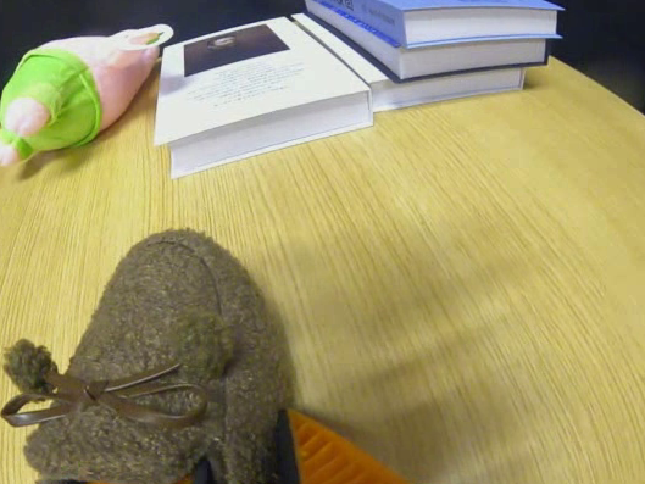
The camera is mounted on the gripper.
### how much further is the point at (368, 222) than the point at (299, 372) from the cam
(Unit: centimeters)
5.9 centimetres

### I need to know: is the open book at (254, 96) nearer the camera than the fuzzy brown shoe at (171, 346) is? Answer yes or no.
no

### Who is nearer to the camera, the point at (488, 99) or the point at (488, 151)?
the point at (488, 151)

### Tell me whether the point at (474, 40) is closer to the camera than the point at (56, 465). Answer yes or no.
no

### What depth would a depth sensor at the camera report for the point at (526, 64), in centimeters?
28.5 centimetres

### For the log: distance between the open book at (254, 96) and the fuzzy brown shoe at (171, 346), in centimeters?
23.6 centimetres

